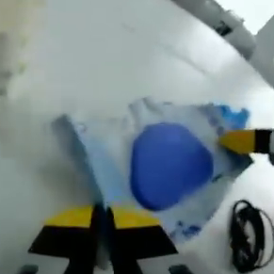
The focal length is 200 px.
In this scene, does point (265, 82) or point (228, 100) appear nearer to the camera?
point (228, 100)

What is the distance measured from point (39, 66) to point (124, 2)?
0.374 metres

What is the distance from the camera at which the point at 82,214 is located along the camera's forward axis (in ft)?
0.324

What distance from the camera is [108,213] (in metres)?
0.110

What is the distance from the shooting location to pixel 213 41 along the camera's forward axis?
74.6 cm

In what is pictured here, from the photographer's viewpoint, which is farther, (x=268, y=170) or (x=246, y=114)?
(x=268, y=170)

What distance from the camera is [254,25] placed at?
2.473 meters

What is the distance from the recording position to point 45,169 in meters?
0.138

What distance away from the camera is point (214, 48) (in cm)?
66.6

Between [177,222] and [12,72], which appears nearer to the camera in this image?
[12,72]

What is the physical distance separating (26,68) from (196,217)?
0.226 meters

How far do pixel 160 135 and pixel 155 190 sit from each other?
63 mm

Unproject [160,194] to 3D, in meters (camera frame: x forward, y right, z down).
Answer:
(0.161, 0.021, 0.047)

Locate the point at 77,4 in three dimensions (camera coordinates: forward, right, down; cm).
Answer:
(29.8, -10.0, -24.5)

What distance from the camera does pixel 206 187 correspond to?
0.205 m

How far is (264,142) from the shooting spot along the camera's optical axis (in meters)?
0.182

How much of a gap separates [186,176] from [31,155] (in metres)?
0.144
